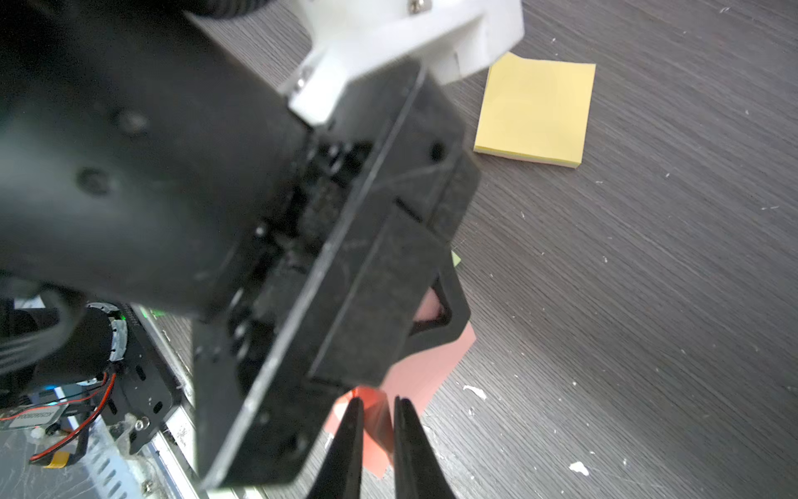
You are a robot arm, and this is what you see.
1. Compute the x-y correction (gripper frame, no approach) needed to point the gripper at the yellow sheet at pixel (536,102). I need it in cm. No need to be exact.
11 centimetres right / 9 centimetres up
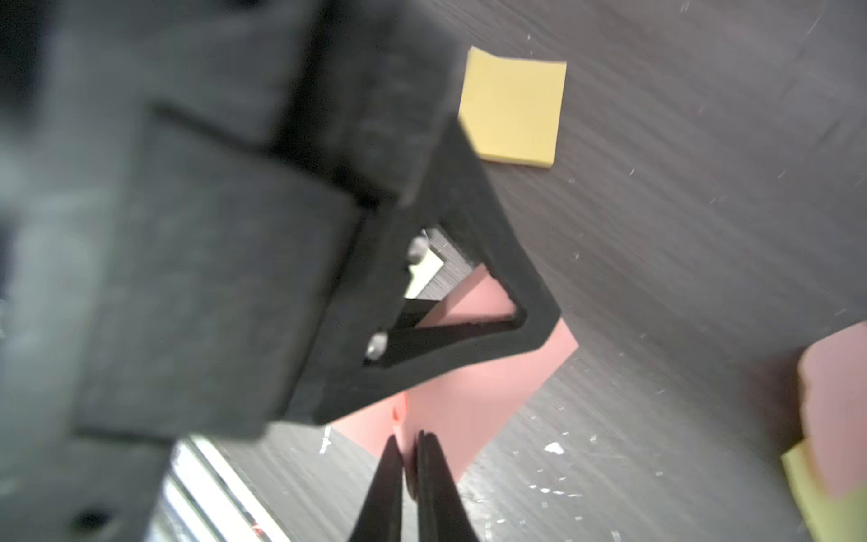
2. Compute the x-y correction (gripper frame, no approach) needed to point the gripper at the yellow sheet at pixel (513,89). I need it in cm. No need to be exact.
7 centimetres right / 10 centimetres up
